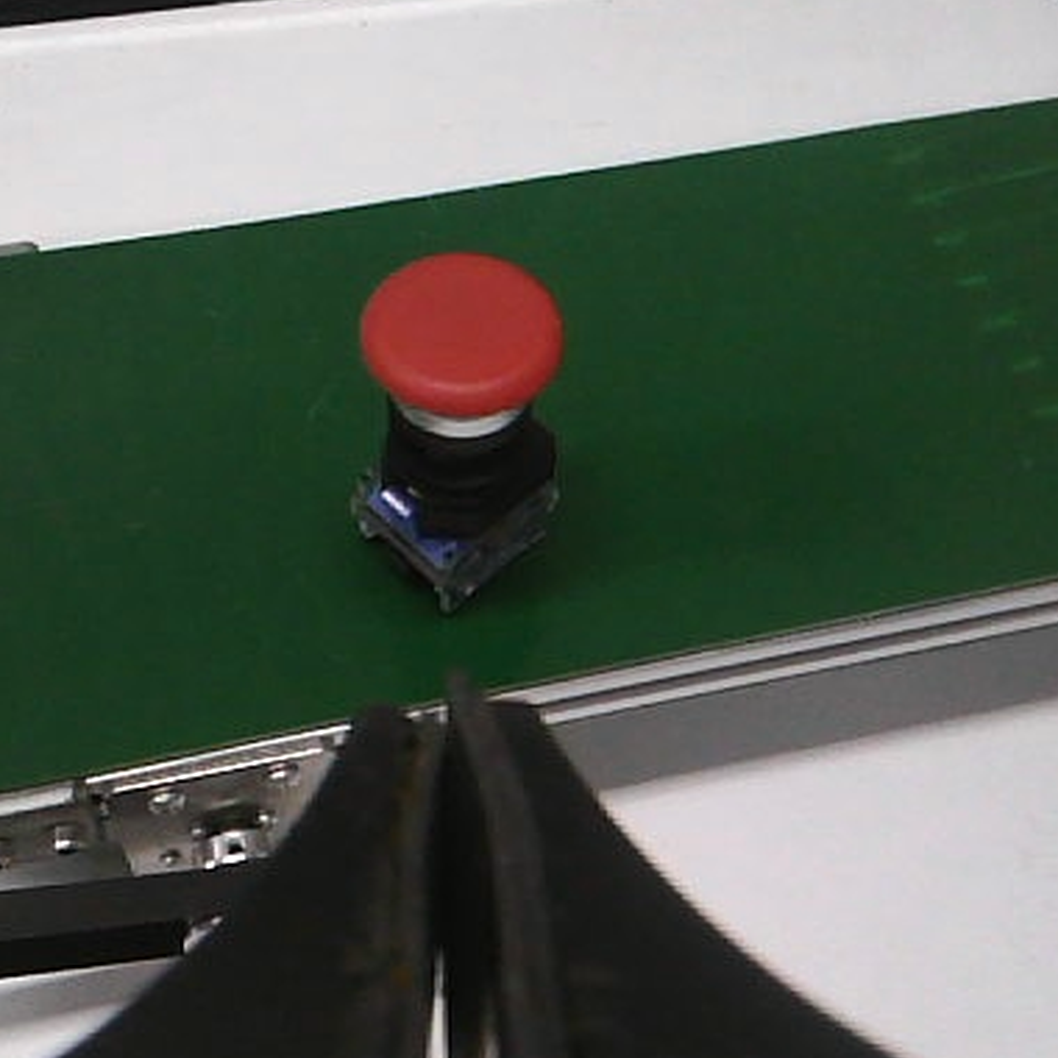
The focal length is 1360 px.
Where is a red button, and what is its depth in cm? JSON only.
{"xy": [463, 332], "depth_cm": 25.1}
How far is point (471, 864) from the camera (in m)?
0.10
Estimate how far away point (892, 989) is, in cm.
33.1
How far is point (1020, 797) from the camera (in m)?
0.36
